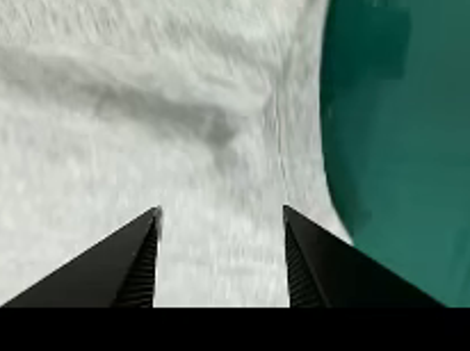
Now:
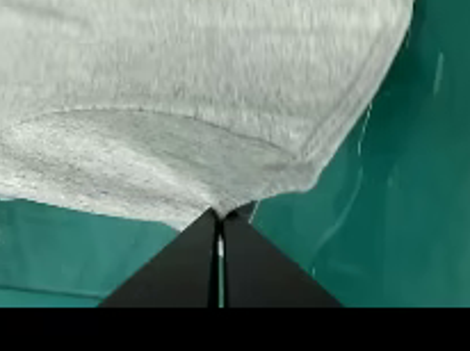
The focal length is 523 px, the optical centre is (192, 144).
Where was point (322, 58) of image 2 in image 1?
out of view
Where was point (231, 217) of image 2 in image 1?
on the gripper
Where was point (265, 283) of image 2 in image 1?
on the gripper
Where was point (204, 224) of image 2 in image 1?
on the gripper
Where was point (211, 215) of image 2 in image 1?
on the gripper
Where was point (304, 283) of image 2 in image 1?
on the gripper
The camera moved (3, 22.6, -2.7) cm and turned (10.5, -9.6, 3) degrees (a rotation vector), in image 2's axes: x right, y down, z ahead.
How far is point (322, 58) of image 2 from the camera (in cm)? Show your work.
Same point in image 1: out of view, so can't triangulate
Depth ≈ 27.5 cm
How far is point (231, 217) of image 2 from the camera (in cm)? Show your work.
Same point in image 1: it moves with the camera, so can't triangulate
Depth ≈ 15.6 cm
